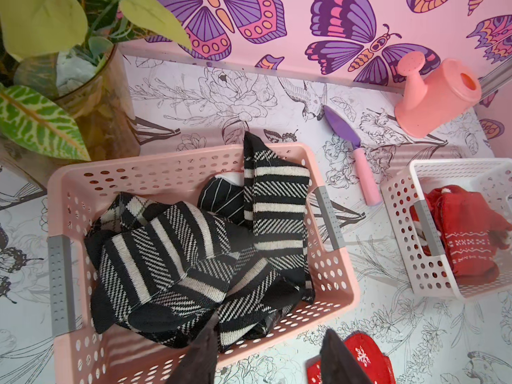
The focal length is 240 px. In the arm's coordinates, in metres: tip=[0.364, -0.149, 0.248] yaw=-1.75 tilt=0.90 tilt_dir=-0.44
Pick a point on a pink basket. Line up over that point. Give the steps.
Pink basket: at (113, 368)
Where the gripper would land: (213, 321)
Error right in the picture ≈ -0.101 m
Error up in the picture ≈ -0.042 m
Picture right, in the arm's axes = (cos(yaw), sin(yaw)) = (cos(-1.75), sin(-1.75)) = (-0.178, -0.984)
Picture up, in the arm's axes = (-sin(yaw), cos(yaw)) = (0.984, -0.178)
Move = error right × picture right + error up × picture up = -0.101 × (-0.178, -0.984) + (-0.042) × (0.984, -0.178) = (-0.023, 0.107) m
Goal = tip + move = (0.364, -0.149) + (-0.023, 0.107) = (0.341, -0.042) m
Length of the move = √((-0.023)² + 0.107²) = 0.109 m
Lined up to begin with (within 0.02 m)? 0.109 ≥ 0.02, so no
